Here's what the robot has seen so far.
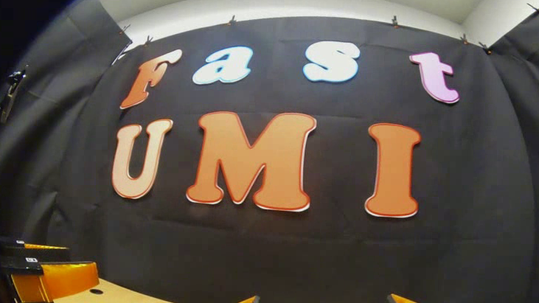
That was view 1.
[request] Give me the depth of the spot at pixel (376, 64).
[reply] 73.5 cm
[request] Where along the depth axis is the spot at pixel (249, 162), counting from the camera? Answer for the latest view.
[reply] 63.2 cm
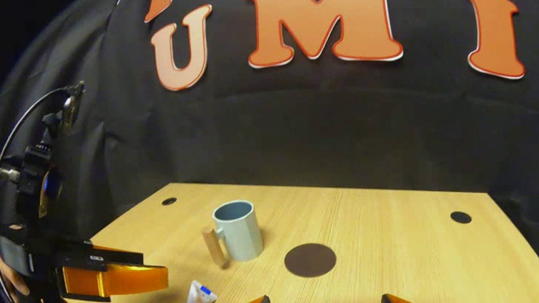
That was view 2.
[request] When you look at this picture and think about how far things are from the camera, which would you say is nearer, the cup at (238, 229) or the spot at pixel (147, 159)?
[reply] the cup at (238, 229)
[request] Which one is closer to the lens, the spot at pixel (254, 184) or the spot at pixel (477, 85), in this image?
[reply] the spot at pixel (477, 85)
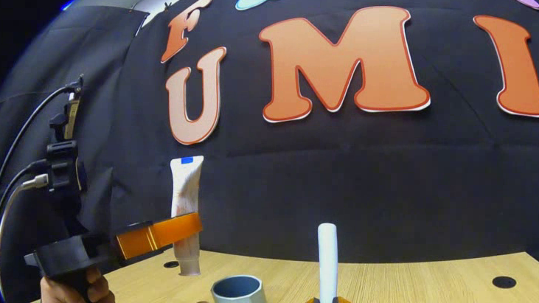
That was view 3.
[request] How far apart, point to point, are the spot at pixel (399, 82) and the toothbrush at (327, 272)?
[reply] 42.3 cm
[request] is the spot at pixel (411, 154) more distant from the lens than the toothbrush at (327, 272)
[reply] yes
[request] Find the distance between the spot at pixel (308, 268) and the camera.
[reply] 48.6 cm
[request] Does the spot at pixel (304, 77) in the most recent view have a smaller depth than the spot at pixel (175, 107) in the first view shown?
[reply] yes
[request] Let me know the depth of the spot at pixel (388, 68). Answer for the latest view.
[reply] 40.1 cm
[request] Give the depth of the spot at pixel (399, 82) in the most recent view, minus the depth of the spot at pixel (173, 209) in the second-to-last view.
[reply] -27.2 cm
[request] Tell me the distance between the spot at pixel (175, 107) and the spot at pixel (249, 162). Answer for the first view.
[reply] 37.8 cm
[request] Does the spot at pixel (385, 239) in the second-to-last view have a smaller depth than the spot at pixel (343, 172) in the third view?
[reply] yes
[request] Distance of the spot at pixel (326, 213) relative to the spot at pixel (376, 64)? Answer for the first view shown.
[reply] 61.4 cm
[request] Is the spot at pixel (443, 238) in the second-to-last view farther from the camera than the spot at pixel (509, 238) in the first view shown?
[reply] no
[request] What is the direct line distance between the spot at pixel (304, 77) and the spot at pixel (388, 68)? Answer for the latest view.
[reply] 17.6 cm
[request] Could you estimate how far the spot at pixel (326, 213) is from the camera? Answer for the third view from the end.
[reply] 56.2 cm
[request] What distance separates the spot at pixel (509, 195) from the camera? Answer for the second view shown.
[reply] 38.8 cm
